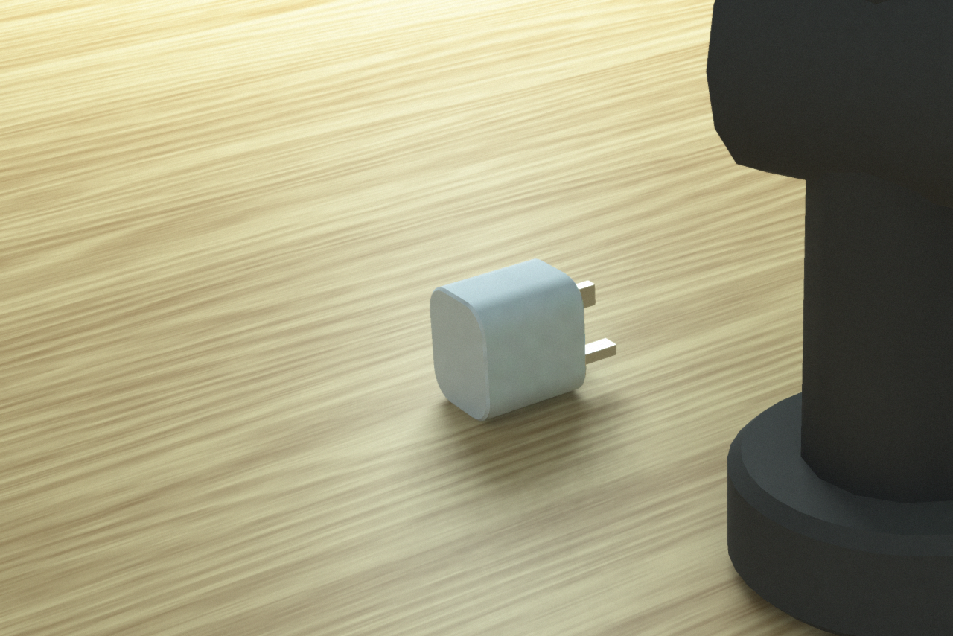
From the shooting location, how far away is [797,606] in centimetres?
52.2

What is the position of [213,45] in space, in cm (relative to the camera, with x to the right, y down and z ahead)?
(-15.3, -15.8, 109.7)

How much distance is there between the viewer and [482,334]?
628 millimetres

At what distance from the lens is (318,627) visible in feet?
1.767

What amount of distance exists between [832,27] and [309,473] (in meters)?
0.244

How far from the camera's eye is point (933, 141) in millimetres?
459

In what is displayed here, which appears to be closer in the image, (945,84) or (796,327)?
(945,84)

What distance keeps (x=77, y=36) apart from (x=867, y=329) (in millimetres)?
741

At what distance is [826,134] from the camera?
47.8 cm

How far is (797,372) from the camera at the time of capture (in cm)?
67.0

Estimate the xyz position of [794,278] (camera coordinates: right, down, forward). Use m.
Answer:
(0.126, -0.016, 0.745)

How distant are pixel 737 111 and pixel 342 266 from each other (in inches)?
12.44

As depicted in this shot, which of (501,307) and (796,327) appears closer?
(501,307)

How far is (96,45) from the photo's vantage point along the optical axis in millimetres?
1112

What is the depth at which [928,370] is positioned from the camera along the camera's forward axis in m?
0.499

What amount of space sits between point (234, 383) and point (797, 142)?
272 mm
